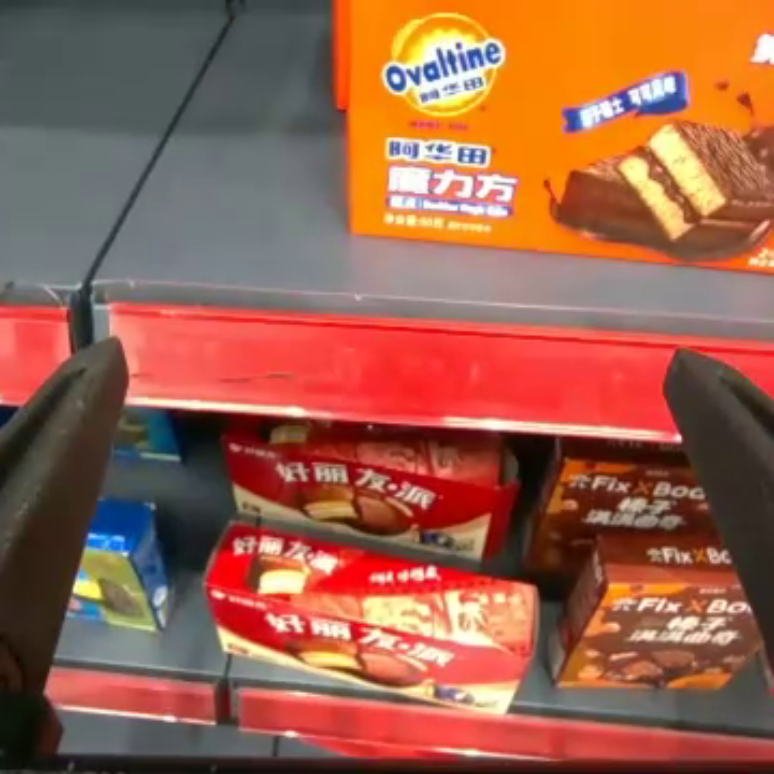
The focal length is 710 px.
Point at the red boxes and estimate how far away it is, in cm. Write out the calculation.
Position in the image: (377, 603)
Edge pixels: (207, 584), (529, 652)
Size in pixels = √((529 - 207)² + (652 - 584)²) = 329 px
Actual size ≈ 22.7 cm
Distance = focal length · actual size / size in pixels = 710 · 22.7 / 329 = 49.0 cm
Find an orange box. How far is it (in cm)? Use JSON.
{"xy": [603, 130], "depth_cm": 23.4}
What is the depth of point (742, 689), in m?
0.535
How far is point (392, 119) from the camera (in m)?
0.245
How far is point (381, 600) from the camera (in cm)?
48.8
